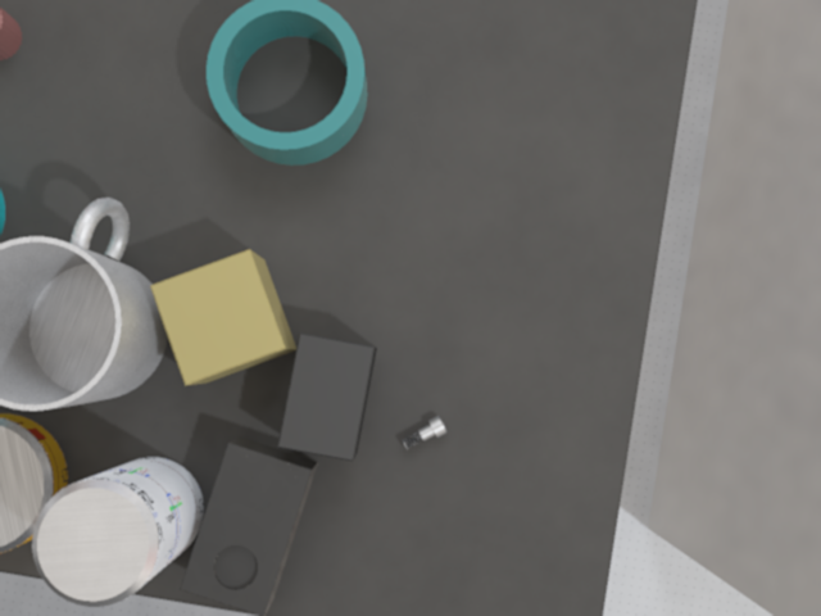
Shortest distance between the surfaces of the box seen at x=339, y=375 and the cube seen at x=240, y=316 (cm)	0.6
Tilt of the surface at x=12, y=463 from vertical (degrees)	90
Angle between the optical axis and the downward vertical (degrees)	3
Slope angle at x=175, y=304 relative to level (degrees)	0
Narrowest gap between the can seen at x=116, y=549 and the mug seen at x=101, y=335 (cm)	4.1
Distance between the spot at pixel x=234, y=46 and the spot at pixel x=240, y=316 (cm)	17.0
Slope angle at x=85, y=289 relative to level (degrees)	0
